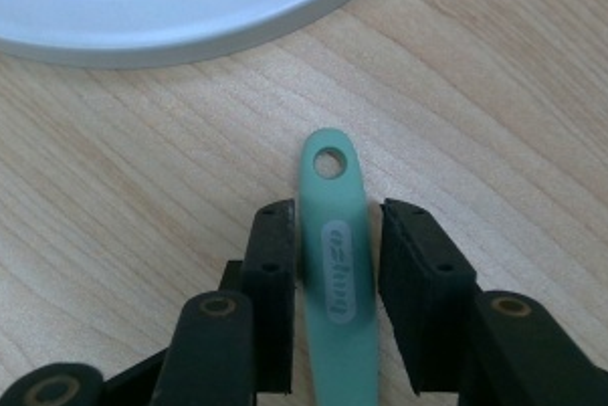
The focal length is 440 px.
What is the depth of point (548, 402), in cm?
5.0
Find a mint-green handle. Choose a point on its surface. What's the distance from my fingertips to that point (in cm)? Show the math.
Where the fingertips would meet: pixel (337, 233), depth ≈ 11.2 cm
Mint-green handle: pixel (334, 211), depth ≈ 9.3 cm
Ahead = object depth - fingertip depth = 9.3 - 11.2 = -1.9 cm
Right of the fingertips ≈ -0.2 cm
Down from the fingertips ≈ -0.6 cm
Distance = √(ahead² + right² + down²) = √((-1.9)² + (-0.2)² + (-0.6)²) = 2.0 cm
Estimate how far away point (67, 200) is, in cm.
11.2
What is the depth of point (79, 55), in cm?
10.6
